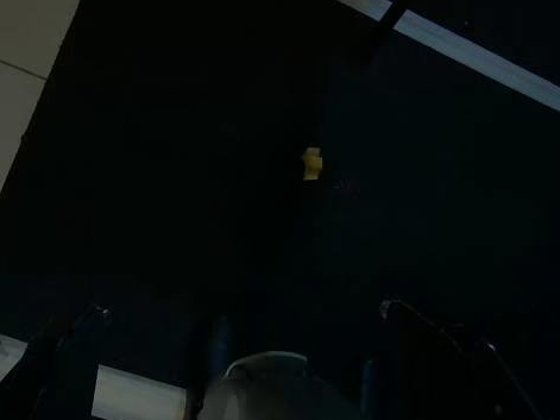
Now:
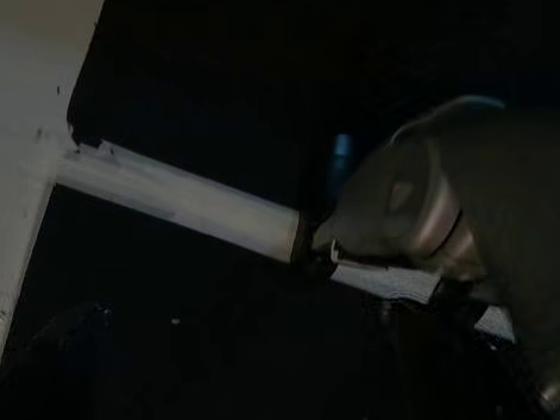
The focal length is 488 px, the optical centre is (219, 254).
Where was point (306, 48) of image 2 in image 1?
[182, 241]
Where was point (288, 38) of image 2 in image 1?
[165, 234]
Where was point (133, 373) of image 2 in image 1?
out of view
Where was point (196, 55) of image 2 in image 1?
[81, 250]
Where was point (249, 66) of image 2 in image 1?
[131, 258]
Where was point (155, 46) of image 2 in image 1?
[42, 244]
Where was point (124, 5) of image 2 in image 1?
[13, 208]
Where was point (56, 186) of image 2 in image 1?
out of view
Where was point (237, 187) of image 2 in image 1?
[124, 369]
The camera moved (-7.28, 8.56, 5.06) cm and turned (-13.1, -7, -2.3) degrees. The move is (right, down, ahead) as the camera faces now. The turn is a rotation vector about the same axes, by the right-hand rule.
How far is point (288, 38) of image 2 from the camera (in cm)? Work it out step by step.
In image 1: (165, 234)
Lens distortion: small
With the camera's turn undone = (165, 234) rotated by (13.1, 7, 2.3) degrees = (227, 118)
Shift in y = 118 - 38 = 80 px
Pixels from centre = 118 - 254 = -136 px
Depth = (focal length * move down - pixels from centre * move ahead) / shift = (488 * 8.56 - (-136) * 5.06) / 80 = (4177.28 - (-688.16)) / 80 = 4865.44 / 80 = 60.8 cm
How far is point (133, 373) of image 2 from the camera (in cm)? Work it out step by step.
In image 1: out of view, so can't triangulate
Depth: about 68.9 cm
